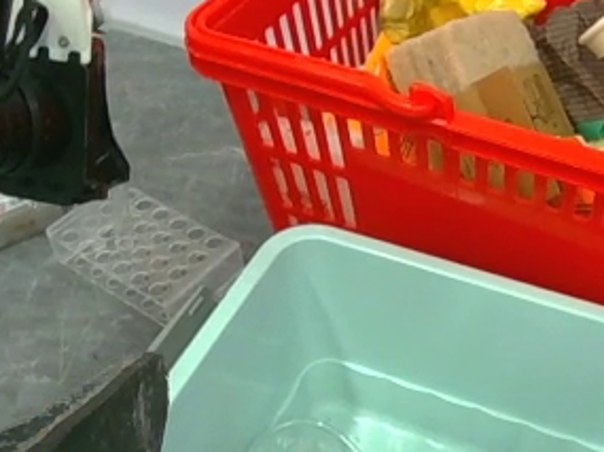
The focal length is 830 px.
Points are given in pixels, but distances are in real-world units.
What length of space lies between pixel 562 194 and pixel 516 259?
65 mm

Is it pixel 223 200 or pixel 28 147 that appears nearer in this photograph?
pixel 28 147

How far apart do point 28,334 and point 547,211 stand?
1.315 feet

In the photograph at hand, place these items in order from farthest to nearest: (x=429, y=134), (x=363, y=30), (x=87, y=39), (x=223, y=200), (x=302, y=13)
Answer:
(x=223, y=200) → (x=363, y=30) → (x=302, y=13) → (x=87, y=39) → (x=429, y=134)

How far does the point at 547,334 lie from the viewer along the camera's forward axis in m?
0.431

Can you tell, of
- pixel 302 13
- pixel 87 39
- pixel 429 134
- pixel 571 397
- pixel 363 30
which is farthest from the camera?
pixel 363 30

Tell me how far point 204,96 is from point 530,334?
487 millimetres

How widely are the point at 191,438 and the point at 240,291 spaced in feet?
0.259

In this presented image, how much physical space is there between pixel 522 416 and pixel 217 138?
0.413 meters

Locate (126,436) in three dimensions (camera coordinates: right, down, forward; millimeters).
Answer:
(-27, 33, 133)

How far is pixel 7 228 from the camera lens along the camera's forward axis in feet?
2.277

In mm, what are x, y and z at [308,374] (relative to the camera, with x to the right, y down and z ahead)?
(5, 94, 522)

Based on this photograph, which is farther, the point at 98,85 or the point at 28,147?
the point at 98,85

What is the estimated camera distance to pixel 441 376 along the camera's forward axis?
1.625ft

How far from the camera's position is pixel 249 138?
1.644 feet

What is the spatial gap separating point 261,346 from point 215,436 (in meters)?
0.056

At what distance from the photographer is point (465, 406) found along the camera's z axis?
500mm

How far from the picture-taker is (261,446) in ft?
1.581

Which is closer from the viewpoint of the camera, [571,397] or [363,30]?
[571,397]

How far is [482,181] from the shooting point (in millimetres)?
418

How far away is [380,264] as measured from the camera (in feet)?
1.503

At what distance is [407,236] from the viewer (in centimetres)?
48.6

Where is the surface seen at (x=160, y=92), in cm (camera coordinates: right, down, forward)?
(-13.6, -12.9, 84.6)
